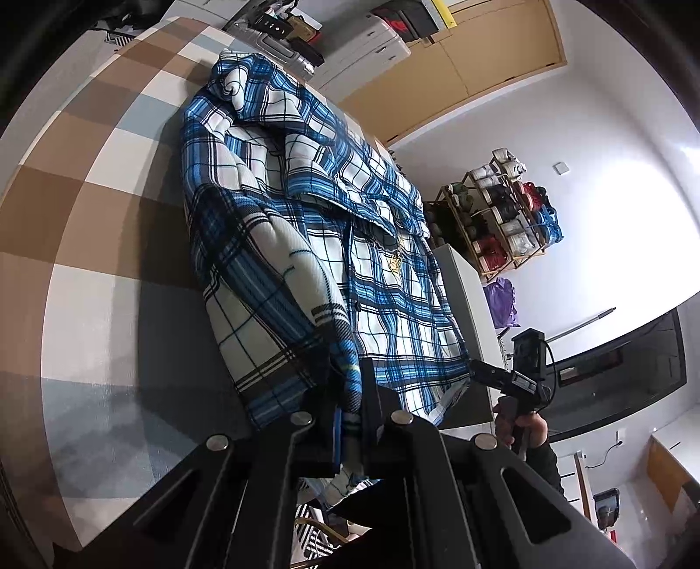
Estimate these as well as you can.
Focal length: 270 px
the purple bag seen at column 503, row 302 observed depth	49.1 in
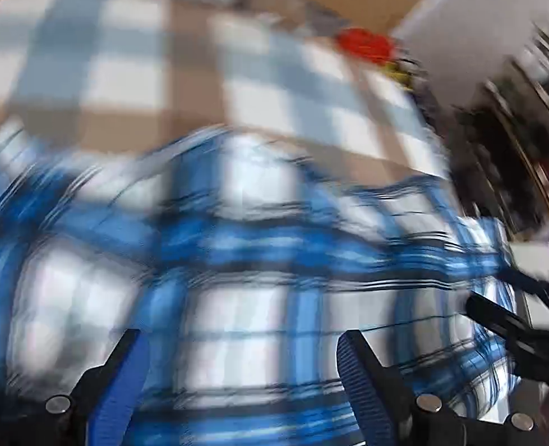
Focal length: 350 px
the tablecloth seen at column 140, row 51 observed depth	11.3 in
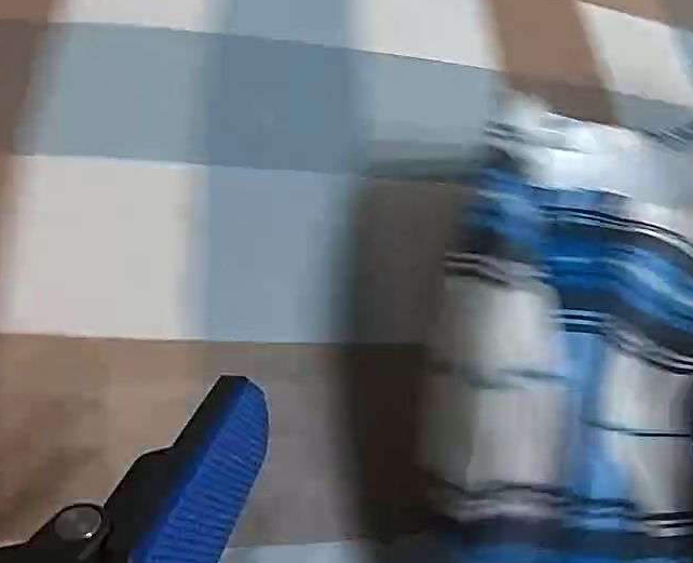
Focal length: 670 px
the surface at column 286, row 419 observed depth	7.9 in
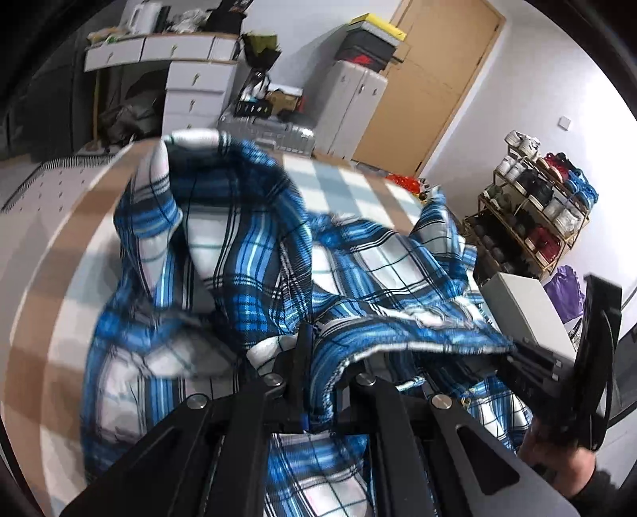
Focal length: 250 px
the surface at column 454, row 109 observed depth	56.5 in
